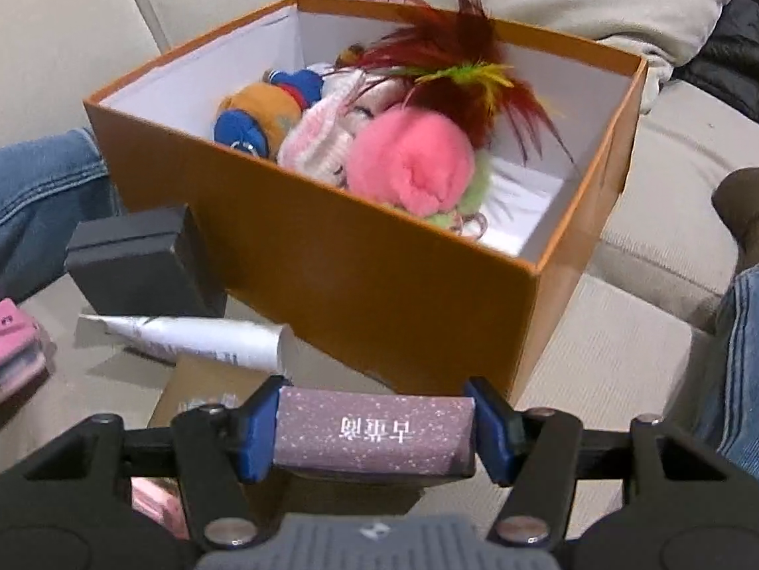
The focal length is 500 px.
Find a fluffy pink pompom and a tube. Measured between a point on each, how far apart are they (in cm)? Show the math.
Fluffy pink pompom: pixel (411, 158), depth ≈ 29.4 cm
Tube: pixel (245, 344), depth ≈ 23.0 cm
Offset in the image plane ≈ 13.1 cm
Depth offset = 29.4 - 23.0 = 6.4 cm
Distance = √(offset in the image plane² + depth offset²) = √(13.1² + 6.4²) = 14.6 cm
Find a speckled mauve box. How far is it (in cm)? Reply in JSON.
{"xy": [326, 431], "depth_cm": 12.5}
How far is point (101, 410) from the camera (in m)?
0.25
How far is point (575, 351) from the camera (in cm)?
26.4
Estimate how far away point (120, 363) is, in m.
0.28
